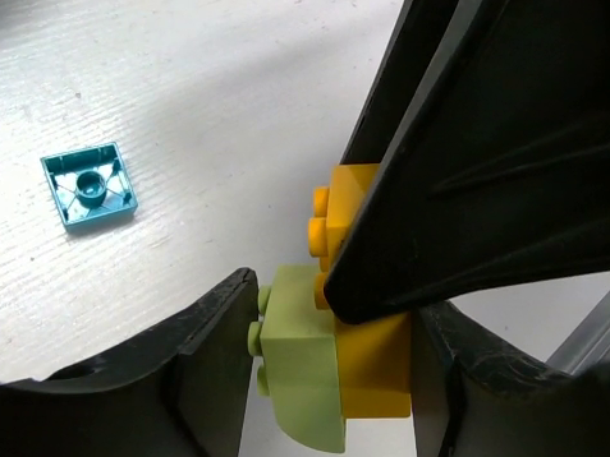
<question>Teleop check — nudging the hand 0.057 m forward, would it still be short of the small teal lego at (91, 187)?</question>
<answer>yep</answer>
<question>Which way must you shift to be aligned with the small teal lego at (91, 187): left or right? Tell me briefly.</question>
<answer>I'm going with left.</answer>
<question>distance gripper fingertips→the lime green lego at (298, 374)? Tell me briefly.</question>
<answer>The lime green lego at (298, 374) is 0.030 m away.</answer>
